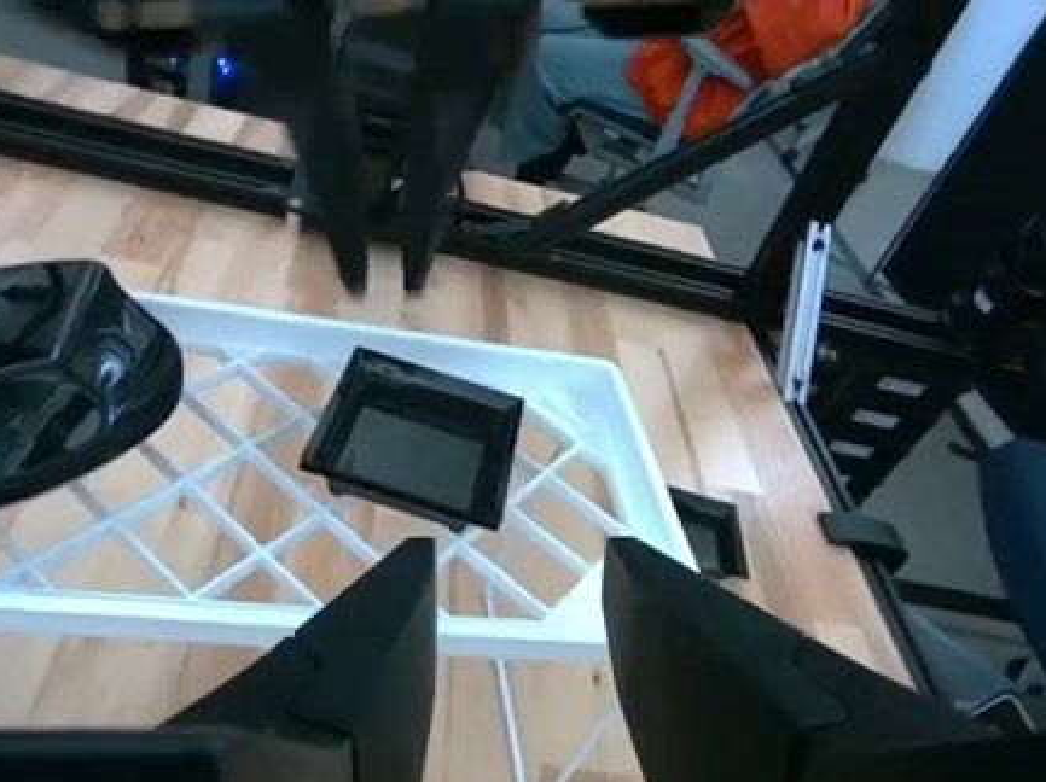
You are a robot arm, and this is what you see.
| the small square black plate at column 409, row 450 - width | 6 centimeters |
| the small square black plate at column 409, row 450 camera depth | 26 centimeters |
